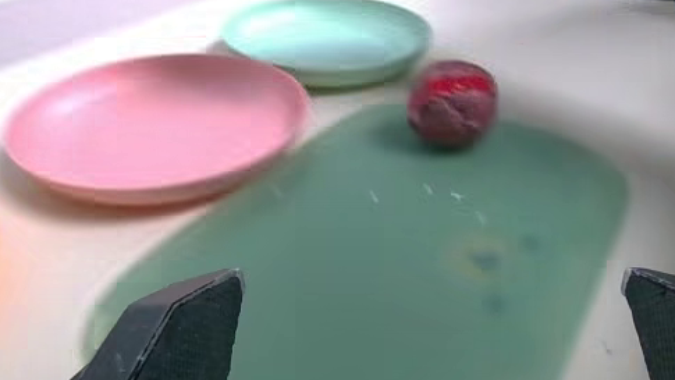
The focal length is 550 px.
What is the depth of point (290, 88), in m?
0.40
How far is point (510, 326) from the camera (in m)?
0.25
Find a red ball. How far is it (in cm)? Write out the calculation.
Location: (454, 102)
Endpoints: (408, 105), (496, 105)
Size in pixels = 496 - 408 = 88 px
Physical size ≈ 5.5 cm
Distance = focal length · physical size / size in pixels = 550 · 5.5 / 88 = 34.4 cm
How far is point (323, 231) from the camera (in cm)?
30.2
